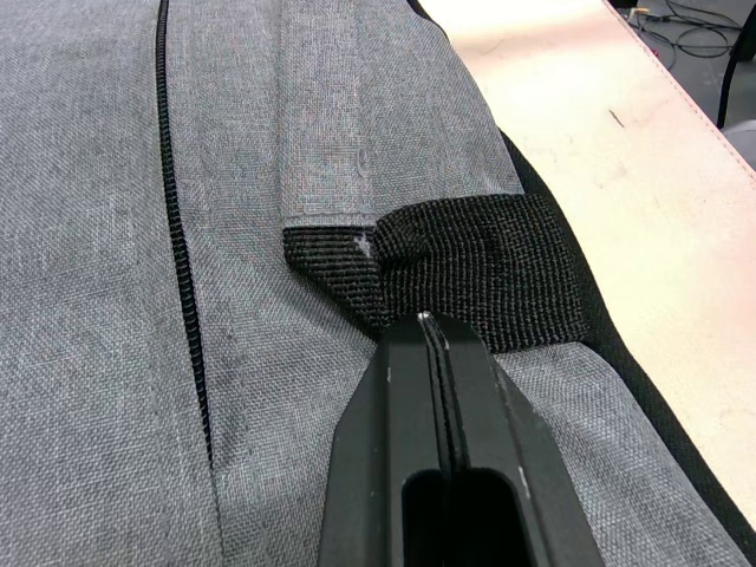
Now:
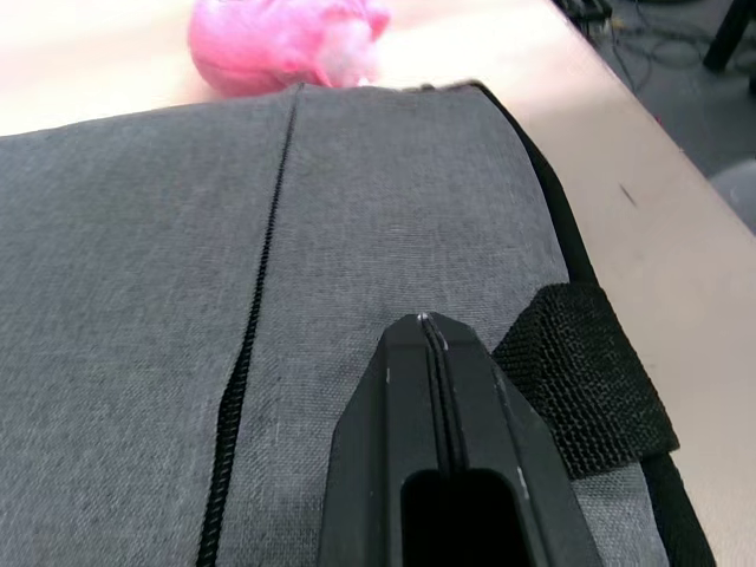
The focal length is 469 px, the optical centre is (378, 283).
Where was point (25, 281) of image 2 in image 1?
out of view
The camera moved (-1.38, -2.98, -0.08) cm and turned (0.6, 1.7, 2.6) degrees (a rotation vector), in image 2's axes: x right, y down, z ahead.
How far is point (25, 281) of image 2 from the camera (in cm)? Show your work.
Match in image 1: out of view, so can't triangulate
Depth ≈ 11.7 cm
